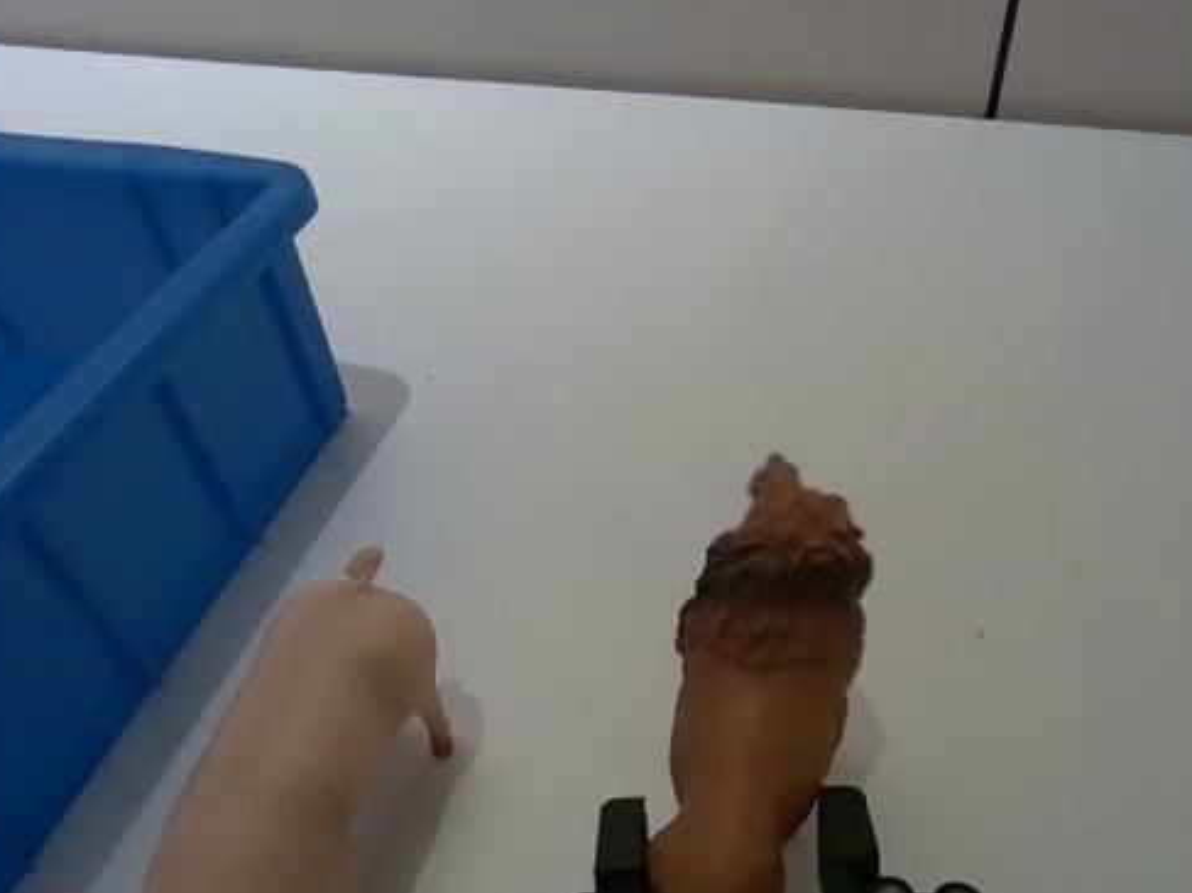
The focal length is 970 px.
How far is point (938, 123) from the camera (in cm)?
39.6
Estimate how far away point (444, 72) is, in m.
0.453
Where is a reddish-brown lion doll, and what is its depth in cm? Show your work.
Position in the image: (764, 703)
Opposite edges: (673, 729), (831, 764)
Size in the image = sqrt((831 - 673)^2 + (764 - 729)^2) = 162 px
Real size ≈ 2.8 cm
Distance = focal length * real size / size in the image = 970 * 2.8 / 162 = 16.8 cm
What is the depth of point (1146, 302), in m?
0.319
